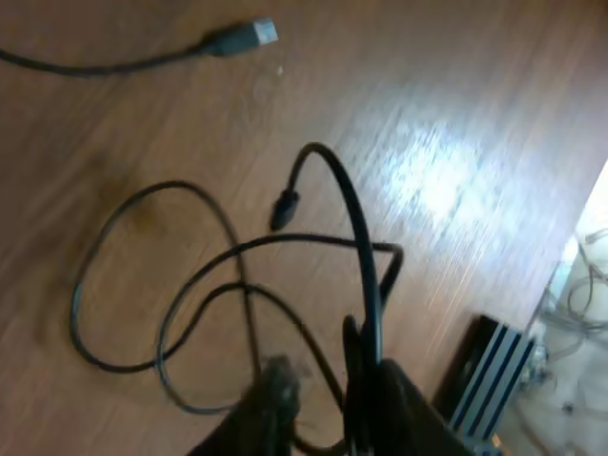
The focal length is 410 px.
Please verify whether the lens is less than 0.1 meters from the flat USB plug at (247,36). no
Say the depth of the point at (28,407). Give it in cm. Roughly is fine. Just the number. 26
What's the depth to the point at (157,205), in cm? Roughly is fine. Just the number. 26
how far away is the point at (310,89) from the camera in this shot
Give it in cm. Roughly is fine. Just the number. 28
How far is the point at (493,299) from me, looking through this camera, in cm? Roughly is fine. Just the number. 36
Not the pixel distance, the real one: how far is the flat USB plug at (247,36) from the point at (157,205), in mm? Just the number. 120
